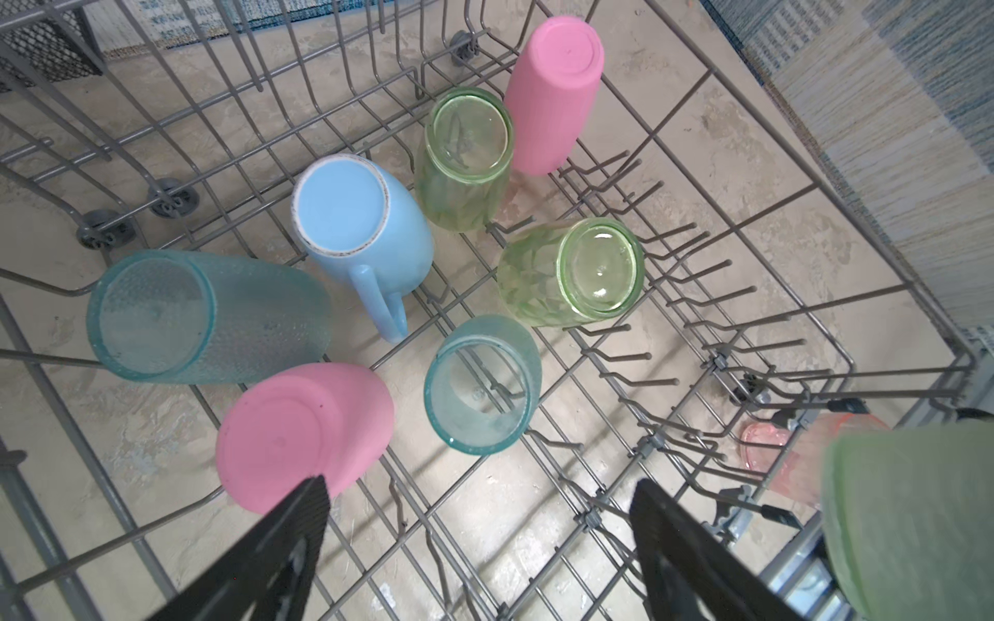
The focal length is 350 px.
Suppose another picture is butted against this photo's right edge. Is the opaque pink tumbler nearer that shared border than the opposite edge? No.
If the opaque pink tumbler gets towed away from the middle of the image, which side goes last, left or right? Right.
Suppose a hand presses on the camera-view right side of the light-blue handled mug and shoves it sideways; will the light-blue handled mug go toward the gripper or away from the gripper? Away from the gripper.
